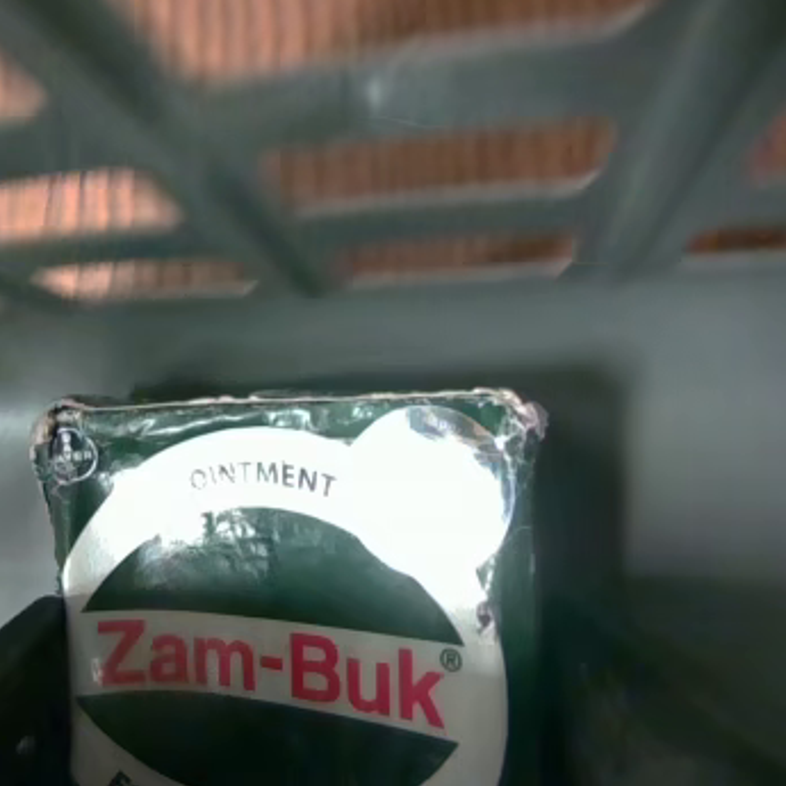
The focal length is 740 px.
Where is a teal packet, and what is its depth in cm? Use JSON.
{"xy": [292, 531], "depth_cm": 8.5}
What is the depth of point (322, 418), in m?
0.085
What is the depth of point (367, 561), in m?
0.083
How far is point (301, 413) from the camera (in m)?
0.086
